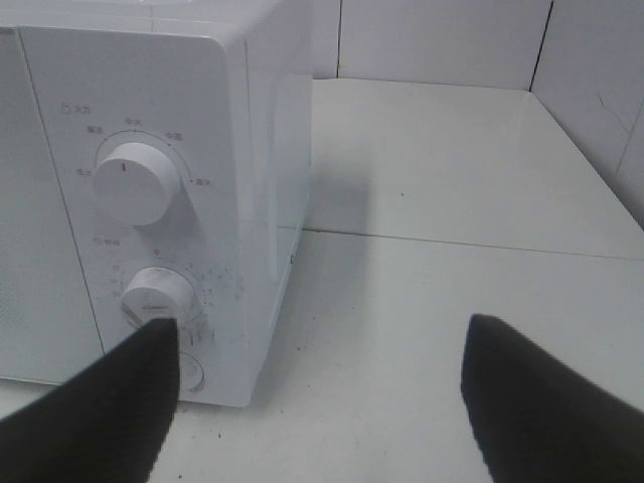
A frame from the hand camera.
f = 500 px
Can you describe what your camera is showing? A grey box-shaped unit with round knobs on its front stands on a pale, plain surface, with two dark, blurry shapes at the bottom edge of the view.
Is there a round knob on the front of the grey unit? Yes, there is a round knob on its front.
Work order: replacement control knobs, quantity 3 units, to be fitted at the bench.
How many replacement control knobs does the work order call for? The work order calls for 3 units.
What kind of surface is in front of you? A plain, light grey surface
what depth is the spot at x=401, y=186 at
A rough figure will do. That's 0.66 m.
